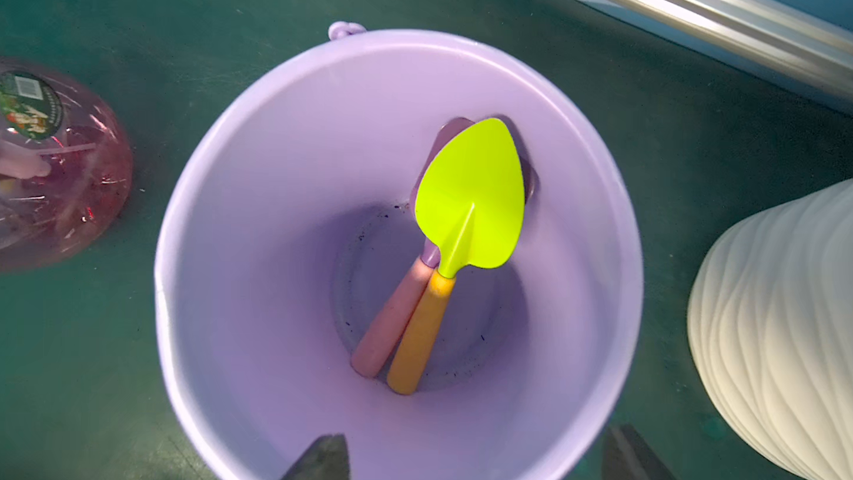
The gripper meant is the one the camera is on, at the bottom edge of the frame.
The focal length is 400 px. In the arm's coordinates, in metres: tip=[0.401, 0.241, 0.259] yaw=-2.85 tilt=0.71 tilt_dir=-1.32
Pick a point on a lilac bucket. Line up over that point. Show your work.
Lilac bucket: at (290, 238)
Where the gripper would land: (453, 380)
Offset right in the picture ~ -0.106 m
Offset up in the picture ~ 0.087 m
Picture right, in the arm's axes = (cos(yaw), sin(yaw)) = (cos(-2.85), sin(-2.85)) = (-0.958, -0.287)
Picture up, in the arm's axes = (-sin(yaw), cos(yaw)) = (0.287, -0.958)
Move = offset right * picture right + offset up * picture up = -0.106 * (-0.958, -0.287) + 0.087 * (0.287, -0.958) = (0.127, -0.053) m
New position = tip + move = (0.401, 0.241) + (0.127, -0.053) = (0.528, 0.188) m
Distance to move = sqrt(0.127**2 + (-0.053)**2) = 0.138 m
Lined up already (within 0.02 m)? 0.138 >= 0.02, so no
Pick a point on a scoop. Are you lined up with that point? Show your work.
Scoop: at (470, 192)
Where the gripper would land: (453, 380)
Offset right in the picture ~ 0.007 m
Offset up in the picture ~ 0.114 m
Picture right, in the arm's axes = (cos(yaw), sin(yaw)) = (cos(-2.85), sin(-2.85)) = (-0.958, -0.287)
Picture up, in the arm's axes = (-sin(yaw), cos(yaw)) = (0.287, -0.958)
Move = offset right * picture right + offset up * picture up = 0.007 * (-0.958, -0.287) + 0.114 * (0.287, -0.958) = (0.026, -0.111) m
New position = tip + move = (0.401, 0.241) + (0.026, -0.111) = (0.427, 0.130) m
Distance to move = sqrt(0.026**2 + (-0.111)**2) = 0.114 m
Lined up (within 0.02 m)? 0.114 >= 0.02, so no
